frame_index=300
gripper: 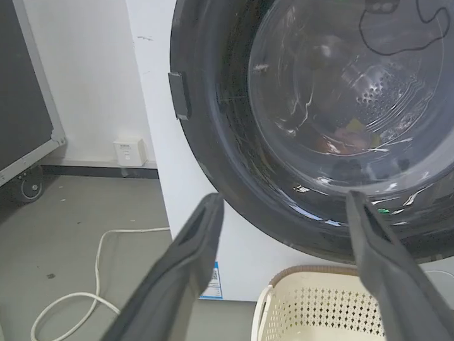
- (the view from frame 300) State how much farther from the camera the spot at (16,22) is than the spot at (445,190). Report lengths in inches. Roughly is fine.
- about 25 inches
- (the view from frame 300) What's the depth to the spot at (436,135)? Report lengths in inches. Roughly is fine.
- about 16 inches
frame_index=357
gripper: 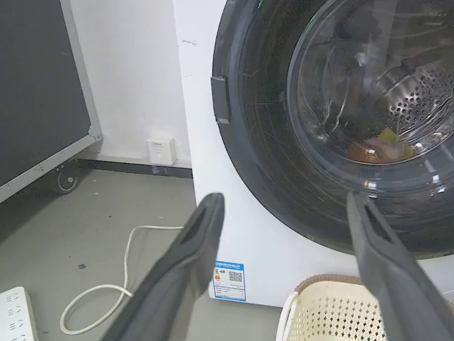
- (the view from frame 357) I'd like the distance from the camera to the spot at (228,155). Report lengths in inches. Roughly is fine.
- about 20 inches
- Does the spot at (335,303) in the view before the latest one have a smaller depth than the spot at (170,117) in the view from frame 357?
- yep
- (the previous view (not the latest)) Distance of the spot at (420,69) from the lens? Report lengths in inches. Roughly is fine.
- about 15 inches
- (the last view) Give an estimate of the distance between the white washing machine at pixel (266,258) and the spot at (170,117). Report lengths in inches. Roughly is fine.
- about 29 inches
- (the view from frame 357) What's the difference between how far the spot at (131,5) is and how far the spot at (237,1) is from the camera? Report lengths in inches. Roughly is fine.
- about 26 inches
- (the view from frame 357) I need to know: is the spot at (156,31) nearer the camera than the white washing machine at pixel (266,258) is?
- nope
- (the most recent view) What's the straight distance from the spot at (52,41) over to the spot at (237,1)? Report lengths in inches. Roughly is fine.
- about 35 inches
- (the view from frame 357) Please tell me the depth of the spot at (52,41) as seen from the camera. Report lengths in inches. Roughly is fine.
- about 41 inches
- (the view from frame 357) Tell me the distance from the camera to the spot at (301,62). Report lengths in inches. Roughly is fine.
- about 17 inches
